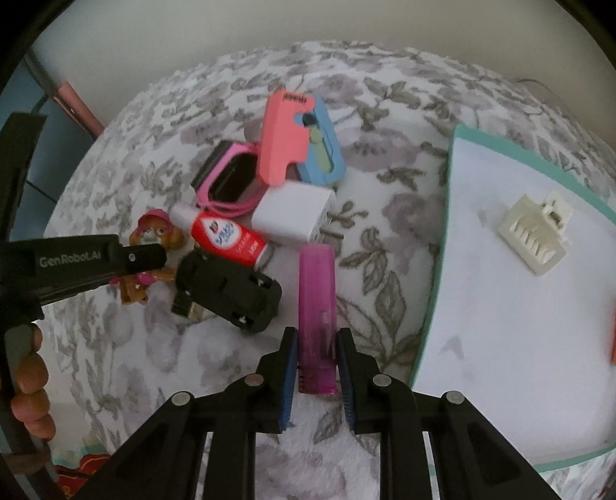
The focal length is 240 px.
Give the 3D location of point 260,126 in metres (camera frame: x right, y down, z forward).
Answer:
(-0.040, -0.103, 0.180)

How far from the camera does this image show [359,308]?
0.14m

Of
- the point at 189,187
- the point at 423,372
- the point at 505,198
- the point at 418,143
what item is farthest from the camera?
the point at 189,187

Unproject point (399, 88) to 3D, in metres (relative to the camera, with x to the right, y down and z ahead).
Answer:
(0.102, -0.189, 0.220)

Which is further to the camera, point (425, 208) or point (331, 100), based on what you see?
point (331, 100)

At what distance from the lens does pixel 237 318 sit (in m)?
0.13

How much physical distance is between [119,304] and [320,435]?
22.3cm

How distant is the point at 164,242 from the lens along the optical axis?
169 millimetres

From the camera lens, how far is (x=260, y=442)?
0.12 meters

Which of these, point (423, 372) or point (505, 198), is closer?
point (423, 372)

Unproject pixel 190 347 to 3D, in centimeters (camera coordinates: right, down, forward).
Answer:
(-8.9, 7.1, 15.5)

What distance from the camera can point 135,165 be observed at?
0.28 m

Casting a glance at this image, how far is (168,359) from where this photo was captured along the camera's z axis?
0.508 feet

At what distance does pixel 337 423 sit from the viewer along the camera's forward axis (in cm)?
11.7

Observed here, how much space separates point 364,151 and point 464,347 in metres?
0.17

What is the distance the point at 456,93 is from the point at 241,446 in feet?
1.14

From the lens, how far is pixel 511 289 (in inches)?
4.69

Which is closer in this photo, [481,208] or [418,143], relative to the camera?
[481,208]

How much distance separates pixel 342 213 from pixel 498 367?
0.15 metres

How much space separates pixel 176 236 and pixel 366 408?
17.7 centimetres

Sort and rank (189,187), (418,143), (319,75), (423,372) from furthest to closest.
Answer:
(319,75) > (189,187) > (418,143) > (423,372)

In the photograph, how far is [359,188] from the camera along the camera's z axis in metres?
0.18

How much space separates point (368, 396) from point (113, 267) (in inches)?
5.99
